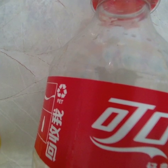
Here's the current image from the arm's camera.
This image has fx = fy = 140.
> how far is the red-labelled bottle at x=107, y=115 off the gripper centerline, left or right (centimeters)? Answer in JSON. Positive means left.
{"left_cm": -1.4}
